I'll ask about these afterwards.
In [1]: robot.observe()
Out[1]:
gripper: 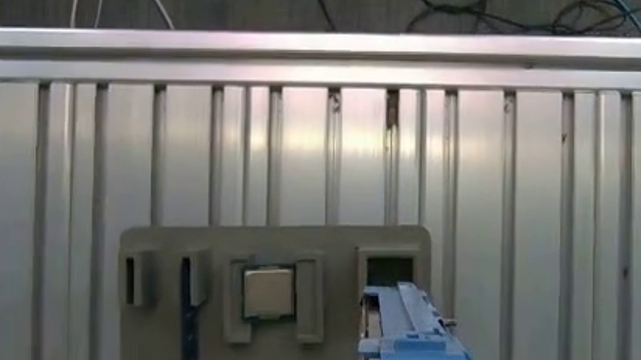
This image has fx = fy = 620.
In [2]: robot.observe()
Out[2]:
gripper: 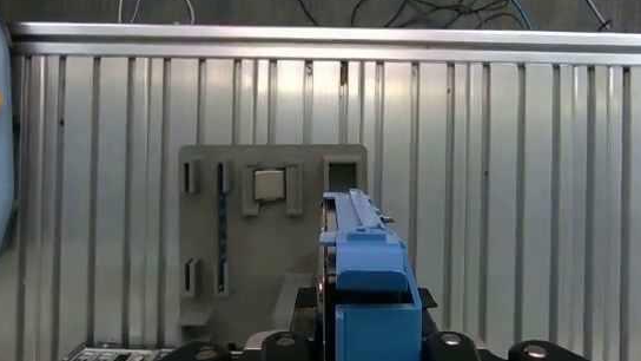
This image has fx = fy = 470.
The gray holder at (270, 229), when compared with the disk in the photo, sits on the left.
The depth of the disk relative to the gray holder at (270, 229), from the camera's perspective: closer.
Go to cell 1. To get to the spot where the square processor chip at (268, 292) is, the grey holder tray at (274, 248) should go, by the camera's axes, 3 millimetres left, 28 millimetres down and 8 millimetres back.
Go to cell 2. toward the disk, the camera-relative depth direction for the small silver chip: closer
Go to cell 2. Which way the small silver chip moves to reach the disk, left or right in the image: right.
